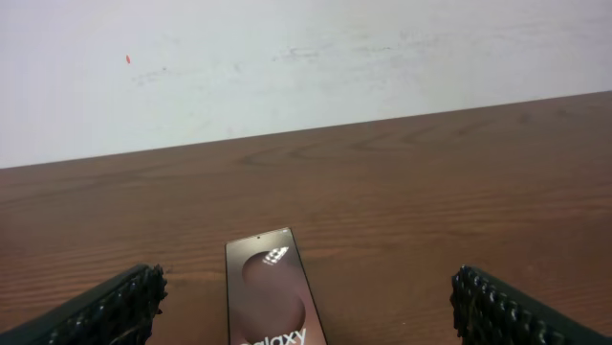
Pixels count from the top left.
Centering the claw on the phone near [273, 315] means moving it 3.0 centimetres left and 15.4 centimetres down.
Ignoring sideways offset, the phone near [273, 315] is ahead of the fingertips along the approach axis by 11.3 centimetres.
